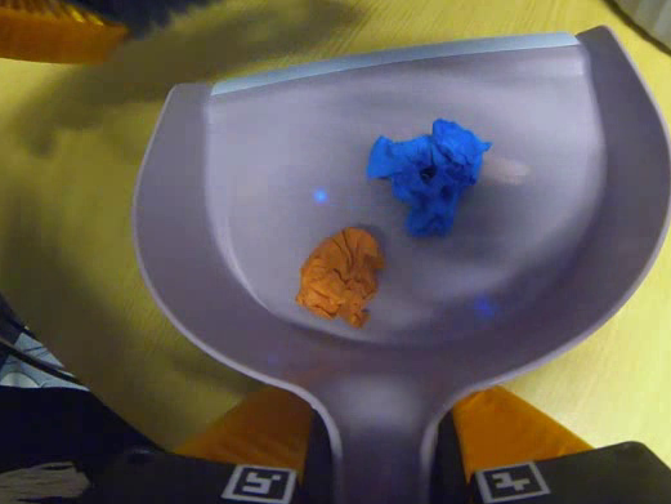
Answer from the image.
From the spot at pixel 633,330, how far is the spot at pixel 584,227 in inches? Leave out the unit. 2.4
How much distance separates the camera from the spot at pixel 274,304 in inches? Leave out the unit. 6.6
How far off is the spot at pixel 584,227 from whoever took this picture in inches? Leave out the unit. 5.2
Depth reading at the spot at pixel 175,159 in inches? Leave out the unit. 6.6
How far does the camera sit from the spot at pixel 578,374 in inches? Leave out the unit. 5.6
